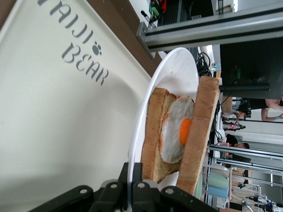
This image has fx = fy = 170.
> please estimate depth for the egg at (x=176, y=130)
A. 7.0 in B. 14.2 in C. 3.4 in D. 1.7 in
A
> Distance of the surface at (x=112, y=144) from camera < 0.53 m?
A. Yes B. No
A
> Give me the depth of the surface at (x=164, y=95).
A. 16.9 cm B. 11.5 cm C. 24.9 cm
A
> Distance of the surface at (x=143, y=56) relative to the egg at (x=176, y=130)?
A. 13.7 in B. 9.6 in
B
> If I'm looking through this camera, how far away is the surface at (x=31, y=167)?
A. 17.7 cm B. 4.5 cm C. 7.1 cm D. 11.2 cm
A
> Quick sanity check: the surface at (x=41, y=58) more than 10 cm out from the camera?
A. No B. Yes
B
